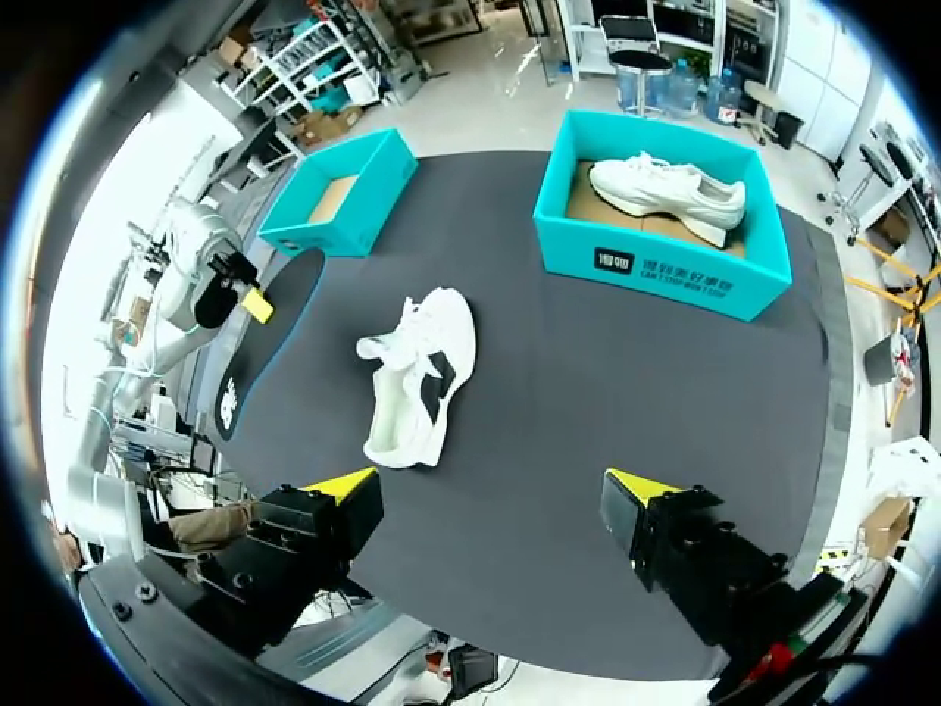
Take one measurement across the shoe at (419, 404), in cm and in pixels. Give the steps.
True span ≈ 24.7 cm
Endpoints: (412, 301), (424, 463)
Span in the image = √((424 − 412)² + (463 − 301)²) = 162 px
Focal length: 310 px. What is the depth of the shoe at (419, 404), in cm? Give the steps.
Distance = focal length × true span / span in the image = 310 × 24.7 / 162 = 47.3 cm
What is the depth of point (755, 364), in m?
0.365
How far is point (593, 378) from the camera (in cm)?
43.6
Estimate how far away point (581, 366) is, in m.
0.445
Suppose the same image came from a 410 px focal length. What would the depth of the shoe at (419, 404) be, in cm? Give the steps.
Distance = focal length × true span / span in the image = 410 × 24.7 / 162 = 62.5 cm
